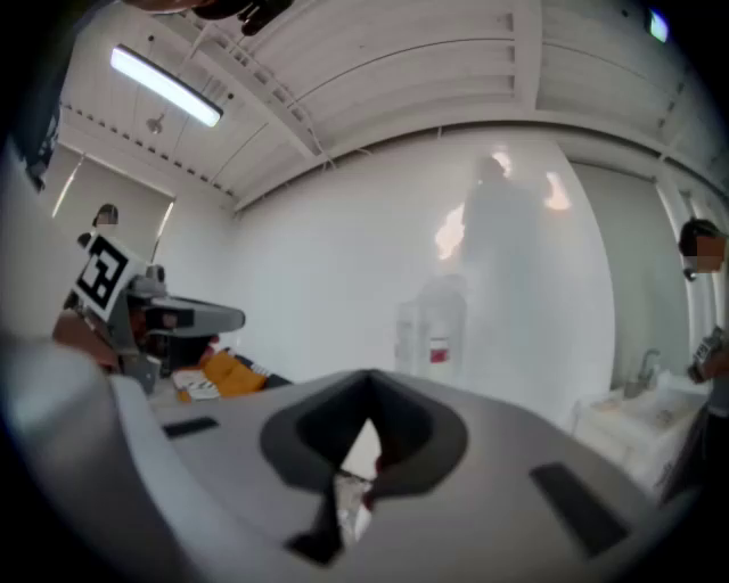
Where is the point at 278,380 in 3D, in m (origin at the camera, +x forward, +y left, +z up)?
(1.204, 0.721, -0.775)

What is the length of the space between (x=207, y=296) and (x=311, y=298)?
2.003 metres

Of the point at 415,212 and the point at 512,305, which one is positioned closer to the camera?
the point at 512,305

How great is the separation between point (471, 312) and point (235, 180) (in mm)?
3316

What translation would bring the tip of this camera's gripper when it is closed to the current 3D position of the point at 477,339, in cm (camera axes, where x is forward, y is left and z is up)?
(64.1, -55.8, -21.6)

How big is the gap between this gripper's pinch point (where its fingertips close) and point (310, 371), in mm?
1255

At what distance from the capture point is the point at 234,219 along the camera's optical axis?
247.5 centimetres

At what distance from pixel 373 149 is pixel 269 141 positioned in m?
1.191

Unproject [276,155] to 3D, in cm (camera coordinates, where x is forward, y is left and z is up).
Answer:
(164.0, 109.9, 158.2)

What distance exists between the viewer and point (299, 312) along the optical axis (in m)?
1.322

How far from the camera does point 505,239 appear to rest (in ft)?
2.571

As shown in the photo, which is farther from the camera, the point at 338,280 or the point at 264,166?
the point at 264,166

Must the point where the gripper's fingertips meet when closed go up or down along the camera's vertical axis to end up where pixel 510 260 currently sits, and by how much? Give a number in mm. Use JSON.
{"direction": "up", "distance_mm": 190}

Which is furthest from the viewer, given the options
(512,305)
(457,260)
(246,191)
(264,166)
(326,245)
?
(246,191)

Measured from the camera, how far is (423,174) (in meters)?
1.113

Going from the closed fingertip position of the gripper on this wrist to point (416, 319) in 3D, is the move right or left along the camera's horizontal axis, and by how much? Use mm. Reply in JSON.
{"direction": "right", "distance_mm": 205}

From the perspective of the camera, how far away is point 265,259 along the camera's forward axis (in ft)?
5.732

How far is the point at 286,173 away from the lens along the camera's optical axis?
5.661 feet

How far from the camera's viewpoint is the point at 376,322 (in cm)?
101.2

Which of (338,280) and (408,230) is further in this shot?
(338,280)

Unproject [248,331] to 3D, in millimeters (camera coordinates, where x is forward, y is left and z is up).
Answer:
(1618, 1282, -501)

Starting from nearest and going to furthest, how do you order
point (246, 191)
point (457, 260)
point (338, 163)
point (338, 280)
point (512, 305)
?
1. point (512, 305)
2. point (457, 260)
3. point (338, 280)
4. point (338, 163)
5. point (246, 191)

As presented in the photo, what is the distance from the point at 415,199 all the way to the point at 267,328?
1673 millimetres

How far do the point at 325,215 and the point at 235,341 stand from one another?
5.893 feet

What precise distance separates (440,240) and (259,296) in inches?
69.65

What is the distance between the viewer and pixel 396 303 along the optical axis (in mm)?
985

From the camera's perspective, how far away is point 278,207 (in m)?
1.911
